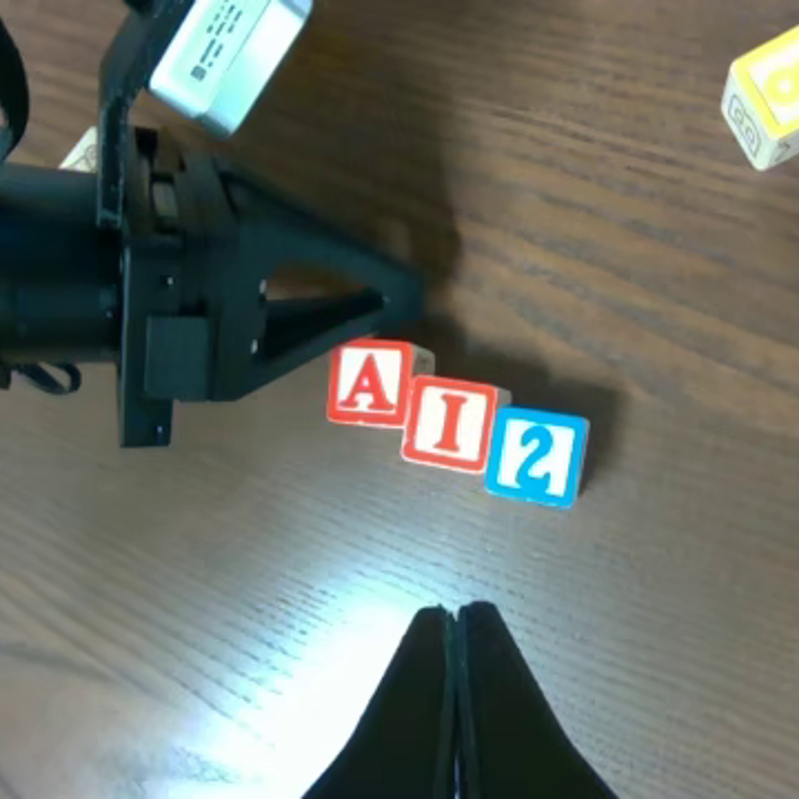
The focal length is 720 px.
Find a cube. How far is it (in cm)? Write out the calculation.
Pixel: (538, 436)
Endpoints: (492, 449), (582, 464)
Size in the image = √((582 − 492)² + (464 − 449)²) = 91 px
Real size ≈ 3.0 cm
Distance = focal length × real size ÷ size in the image = 720 × 3.0 ÷ 91 = 23.7 cm
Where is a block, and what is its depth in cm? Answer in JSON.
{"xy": [795, 87], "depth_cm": 22.3}
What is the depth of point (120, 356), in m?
0.188
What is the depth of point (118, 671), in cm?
30.7
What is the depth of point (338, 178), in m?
0.295
